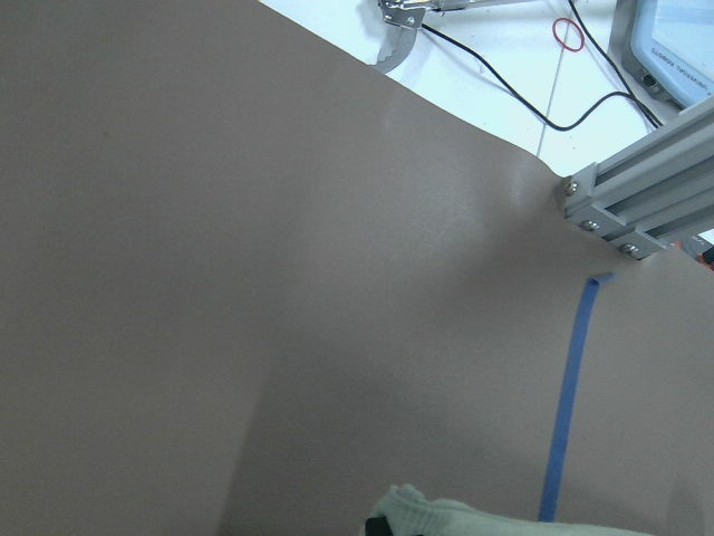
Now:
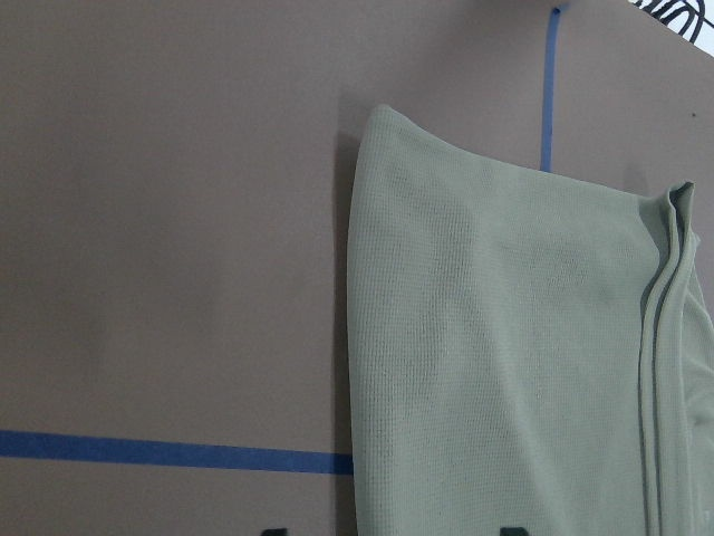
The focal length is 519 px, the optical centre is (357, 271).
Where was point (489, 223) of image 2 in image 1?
out of view
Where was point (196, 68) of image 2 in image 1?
[62, 357]
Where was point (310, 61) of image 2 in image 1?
[228, 348]
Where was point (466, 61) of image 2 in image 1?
[455, 346]
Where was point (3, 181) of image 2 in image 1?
out of view
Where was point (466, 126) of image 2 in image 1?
[438, 437]
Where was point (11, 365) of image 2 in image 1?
out of view
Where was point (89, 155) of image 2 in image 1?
out of view
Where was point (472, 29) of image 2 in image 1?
[470, 304]
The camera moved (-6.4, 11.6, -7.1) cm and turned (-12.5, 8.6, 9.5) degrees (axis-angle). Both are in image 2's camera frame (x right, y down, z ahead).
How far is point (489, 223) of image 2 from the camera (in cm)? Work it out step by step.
In image 1: out of view, so can't triangulate
Estimated depth: about 33.5 cm
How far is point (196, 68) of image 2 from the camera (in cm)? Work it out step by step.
In image 1: (62, 357)
Lens distortion: small
Without the rotation = (62, 357) rotated by (12.5, -8.6, -9.5) degrees = (-32, 304)
Disparity in y = 304 - 68 = 236 px
Pixels from centre = 304 - 271 = 33 px
Depth = (focal length * move down - pixels from centre * move ahead) / disparity = (519 * 11.6 - 33 * (-7.1)) / 236 = (6020.4 - (-234.3)) / 236 = 6254.7 / 236 = 26.5 cm
